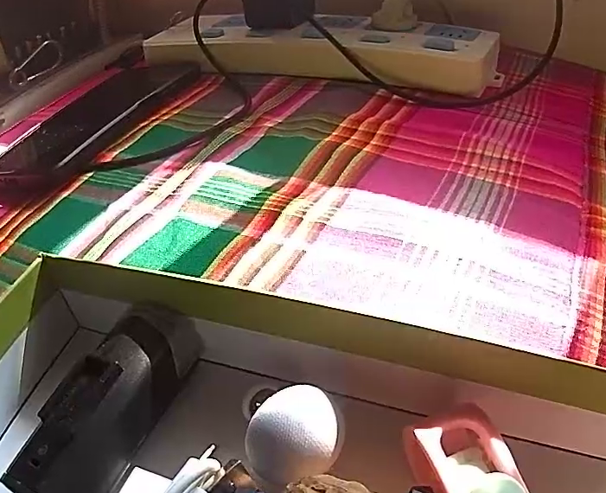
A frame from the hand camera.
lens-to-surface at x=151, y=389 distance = 13.9 cm
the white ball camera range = 11.7 cm
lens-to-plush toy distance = plush toy not found
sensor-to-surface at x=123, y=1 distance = 51.2 cm
